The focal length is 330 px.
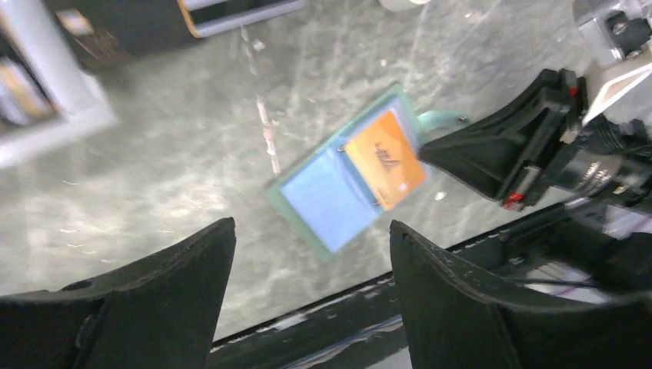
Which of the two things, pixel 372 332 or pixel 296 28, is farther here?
pixel 372 332

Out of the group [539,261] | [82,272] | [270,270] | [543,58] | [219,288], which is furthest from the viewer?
[539,261]

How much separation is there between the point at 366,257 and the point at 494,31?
0.265 metres

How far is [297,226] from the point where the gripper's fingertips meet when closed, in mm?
171

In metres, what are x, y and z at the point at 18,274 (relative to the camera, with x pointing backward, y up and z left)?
(-0.244, -0.066, 0.228)

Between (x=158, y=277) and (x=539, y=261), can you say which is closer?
(x=158, y=277)

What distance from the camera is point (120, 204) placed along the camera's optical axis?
0.254 meters

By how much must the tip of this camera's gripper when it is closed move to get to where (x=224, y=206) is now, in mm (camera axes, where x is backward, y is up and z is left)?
(-136, 0, 80)

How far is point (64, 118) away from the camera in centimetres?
19.6

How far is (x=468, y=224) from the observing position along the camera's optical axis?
403 mm

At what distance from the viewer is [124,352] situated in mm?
68

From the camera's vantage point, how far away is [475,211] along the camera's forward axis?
400 mm

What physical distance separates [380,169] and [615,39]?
0.181 m

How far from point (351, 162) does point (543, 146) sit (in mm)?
148

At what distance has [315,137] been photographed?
0.969 ft

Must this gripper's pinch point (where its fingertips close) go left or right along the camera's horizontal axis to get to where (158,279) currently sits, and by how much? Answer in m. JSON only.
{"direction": "left", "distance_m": 0.035}

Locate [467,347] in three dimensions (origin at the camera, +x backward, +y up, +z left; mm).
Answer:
(-68, -33, -29)

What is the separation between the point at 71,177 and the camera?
23.7cm

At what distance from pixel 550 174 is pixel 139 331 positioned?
0.269 m

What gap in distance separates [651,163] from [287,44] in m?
0.273

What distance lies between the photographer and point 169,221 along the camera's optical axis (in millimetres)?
272

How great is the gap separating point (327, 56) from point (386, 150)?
97 mm

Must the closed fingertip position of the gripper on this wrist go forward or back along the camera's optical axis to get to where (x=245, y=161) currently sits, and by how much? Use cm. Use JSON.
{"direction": "forward", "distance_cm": 13.0}

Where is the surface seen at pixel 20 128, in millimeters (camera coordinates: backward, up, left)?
(-194, 34, 180)

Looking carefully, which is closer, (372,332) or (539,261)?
(372,332)

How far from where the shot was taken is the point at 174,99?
0.245 meters

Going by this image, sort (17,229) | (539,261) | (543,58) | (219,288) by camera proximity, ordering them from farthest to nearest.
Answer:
(539,261), (543,58), (17,229), (219,288)
